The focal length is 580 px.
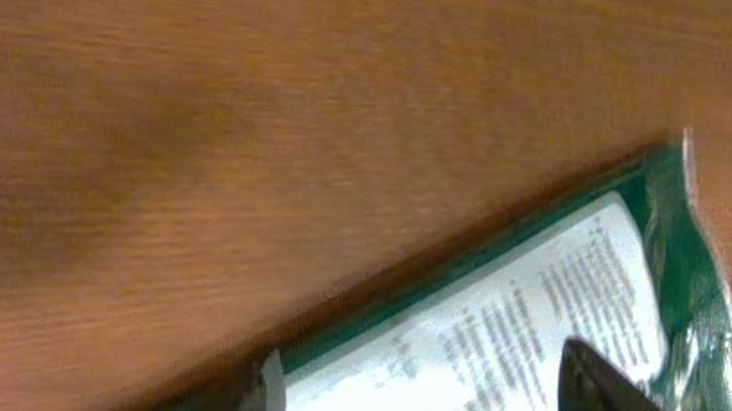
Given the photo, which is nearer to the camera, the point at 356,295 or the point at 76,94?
the point at 76,94

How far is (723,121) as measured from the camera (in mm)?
197

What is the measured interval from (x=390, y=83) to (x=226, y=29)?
41mm

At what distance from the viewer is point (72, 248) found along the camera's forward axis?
0.119 meters

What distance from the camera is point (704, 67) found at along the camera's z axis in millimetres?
192

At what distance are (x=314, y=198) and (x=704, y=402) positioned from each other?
14.5 centimetres

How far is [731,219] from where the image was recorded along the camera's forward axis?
0.653 feet

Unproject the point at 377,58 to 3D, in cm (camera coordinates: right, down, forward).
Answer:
(0.3, -3.6, 14.3)

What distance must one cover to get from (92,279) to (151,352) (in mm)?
19

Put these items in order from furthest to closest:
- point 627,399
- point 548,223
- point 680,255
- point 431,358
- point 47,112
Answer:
1. point 680,255
2. point 548,223
3. point 431,358
4. point 47,112
5. point 627,399

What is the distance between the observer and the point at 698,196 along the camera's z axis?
0.192 metres

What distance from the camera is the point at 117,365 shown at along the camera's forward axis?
0.123m

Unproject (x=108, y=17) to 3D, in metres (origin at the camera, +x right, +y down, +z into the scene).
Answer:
(-0.051, -0.038, 0.120)

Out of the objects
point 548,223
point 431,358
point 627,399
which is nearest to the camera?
point 627,399

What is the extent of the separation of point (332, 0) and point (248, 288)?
0.069 metres

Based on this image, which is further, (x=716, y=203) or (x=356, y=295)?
(x=716, y=203)

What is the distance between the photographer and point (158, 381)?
0.126 m

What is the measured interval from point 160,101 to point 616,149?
131mm

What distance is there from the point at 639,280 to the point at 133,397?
0.135 meters

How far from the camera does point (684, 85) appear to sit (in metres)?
0.188

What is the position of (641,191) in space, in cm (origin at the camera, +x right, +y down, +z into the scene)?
(8.6, -0.4, 17.4)

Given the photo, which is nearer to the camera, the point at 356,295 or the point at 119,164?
the point at 119,164

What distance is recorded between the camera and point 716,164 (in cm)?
19.5
